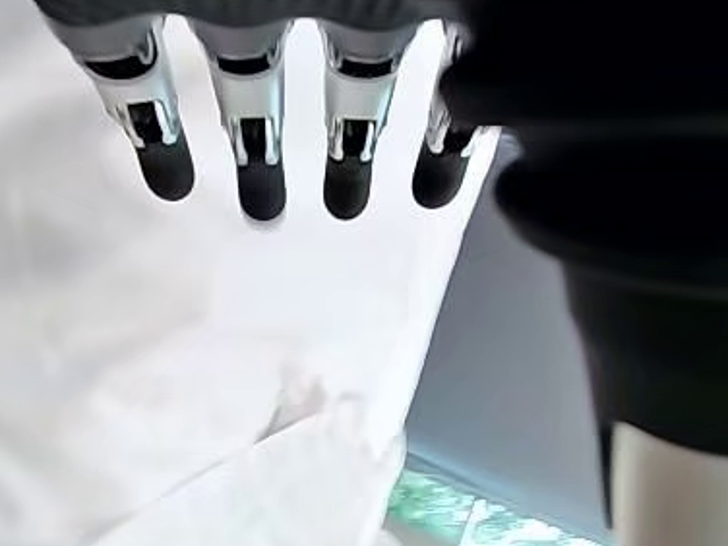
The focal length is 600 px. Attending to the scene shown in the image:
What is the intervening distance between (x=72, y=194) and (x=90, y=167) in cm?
1.3

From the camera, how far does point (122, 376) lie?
27.3cm

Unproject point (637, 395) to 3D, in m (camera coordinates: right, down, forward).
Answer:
(0.026, 0.012, 0.060)

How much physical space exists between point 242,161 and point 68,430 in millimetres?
171

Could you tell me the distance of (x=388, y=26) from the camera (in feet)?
0.270

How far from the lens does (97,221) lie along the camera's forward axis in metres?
0.242

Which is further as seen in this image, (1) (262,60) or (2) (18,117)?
(2) (18,117)

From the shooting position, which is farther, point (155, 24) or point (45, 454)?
point (45, 454)

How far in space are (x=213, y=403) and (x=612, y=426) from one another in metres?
0.307

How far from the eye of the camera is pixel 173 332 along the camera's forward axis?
29.1 cm

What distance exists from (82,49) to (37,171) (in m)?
0.146

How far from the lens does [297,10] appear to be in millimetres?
79

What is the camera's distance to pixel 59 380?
24.7 cm

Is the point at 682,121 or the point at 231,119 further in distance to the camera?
the point at 231,119

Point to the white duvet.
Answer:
[53, 454]

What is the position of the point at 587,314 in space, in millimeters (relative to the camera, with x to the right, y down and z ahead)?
(22, 4, 62)

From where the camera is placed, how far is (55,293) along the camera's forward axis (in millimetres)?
238

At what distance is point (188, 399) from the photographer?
0.321m
